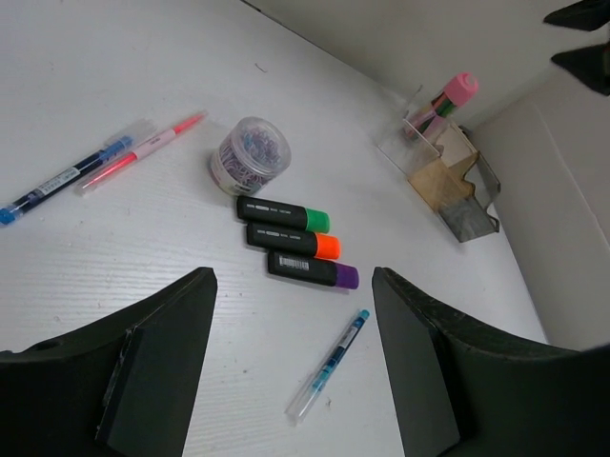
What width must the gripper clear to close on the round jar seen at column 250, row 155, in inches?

approx. 2.1 inches

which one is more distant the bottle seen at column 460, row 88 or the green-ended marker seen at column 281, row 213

the bottle

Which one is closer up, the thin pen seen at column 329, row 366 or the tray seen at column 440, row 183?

the thin pen

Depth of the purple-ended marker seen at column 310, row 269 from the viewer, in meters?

approx. 0.361 meters

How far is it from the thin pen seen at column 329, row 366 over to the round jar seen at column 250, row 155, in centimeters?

approx. 20.1 centimeters

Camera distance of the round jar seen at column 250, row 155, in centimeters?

approx. 32.6 centimeters

